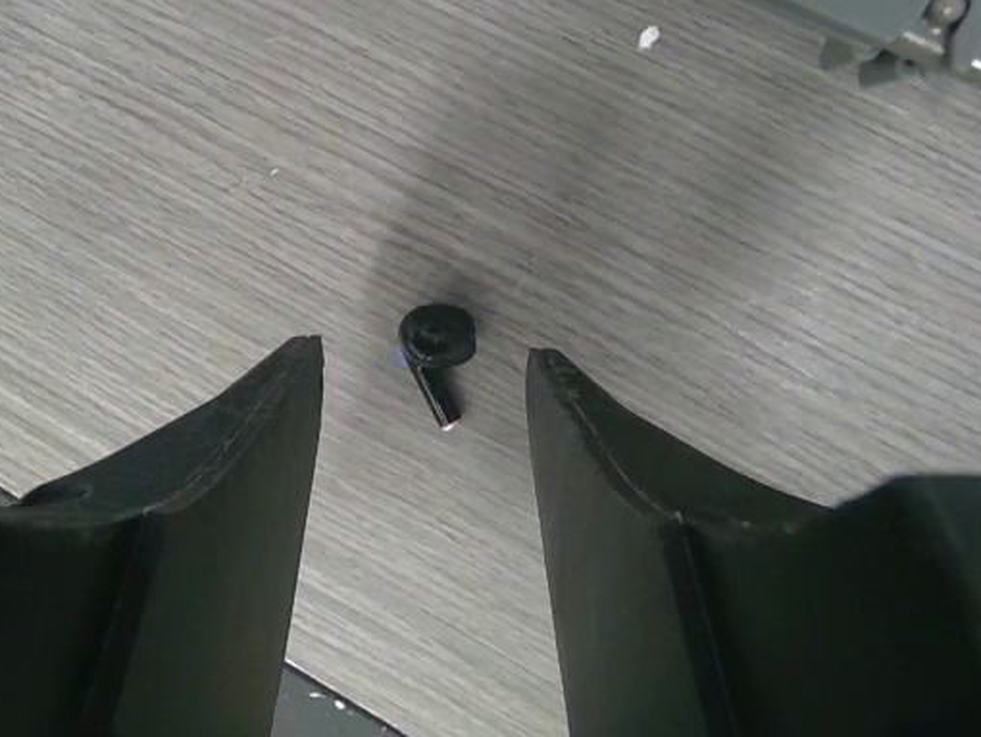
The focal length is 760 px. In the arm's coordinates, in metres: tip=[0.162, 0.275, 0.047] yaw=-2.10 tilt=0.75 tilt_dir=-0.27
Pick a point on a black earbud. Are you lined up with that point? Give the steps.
Black earbud: pixel (435, 331)
Going straight down, the gripper lands at: (448, 337)
Offset right in the picture ≈ -0.003 m
Offset up in the picture ≈ 0.001 m
Picture right, in the arm's axes = (cos(yaw), sin(yaw)) = (cos(-2.10), sin(-2.10)) = (-0.505, -0.863)
Picture up, in the arm's axes = (-sin(yaw), cos(yaw)) = (0.863, -0.505)
Move = offset right × picture right + offset up × picture up = -0.003 × (-0.505, -0.863) + 0.001 × (0.863, -0.505) = (0.002, 0.002) m
Target = tip + move = (0.162, 0.275) + (0.002, 0.002) = (0.164, 0.277) m
Distance to move = √(0.002² + 0.002²) = 0.003 m
Lined up (within 0.02 m)? 0.003 < 0.02, so yes
